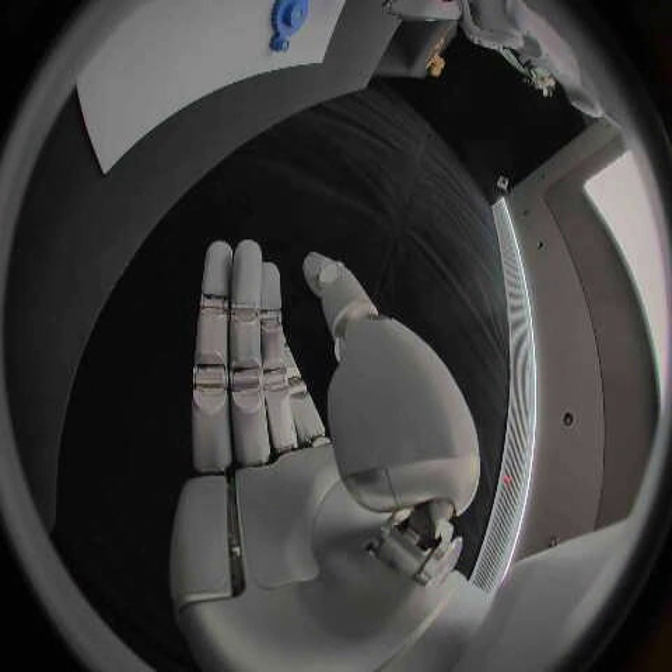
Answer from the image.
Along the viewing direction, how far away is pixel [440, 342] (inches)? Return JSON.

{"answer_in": 32.7}

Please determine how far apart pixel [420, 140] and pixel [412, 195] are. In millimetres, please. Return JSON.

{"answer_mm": 967}

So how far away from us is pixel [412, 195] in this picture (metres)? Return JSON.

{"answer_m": 1.027}

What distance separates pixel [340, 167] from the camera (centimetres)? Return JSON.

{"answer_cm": 82.9}

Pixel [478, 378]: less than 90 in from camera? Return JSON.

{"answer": true}

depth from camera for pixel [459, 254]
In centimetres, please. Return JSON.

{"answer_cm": 111.7}

